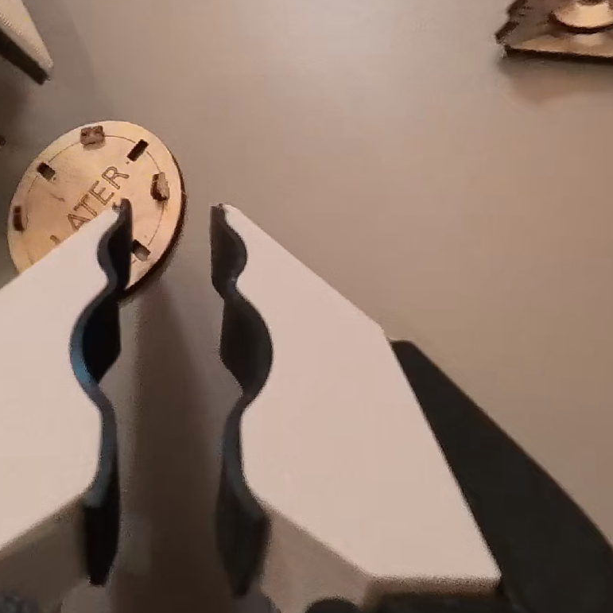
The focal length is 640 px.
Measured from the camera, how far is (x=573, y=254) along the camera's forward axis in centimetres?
14.5

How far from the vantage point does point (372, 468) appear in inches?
3.10

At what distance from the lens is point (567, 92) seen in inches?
6.02

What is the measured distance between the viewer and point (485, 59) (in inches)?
6.22

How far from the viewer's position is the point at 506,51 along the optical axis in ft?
0.516

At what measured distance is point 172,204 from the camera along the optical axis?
0.161m
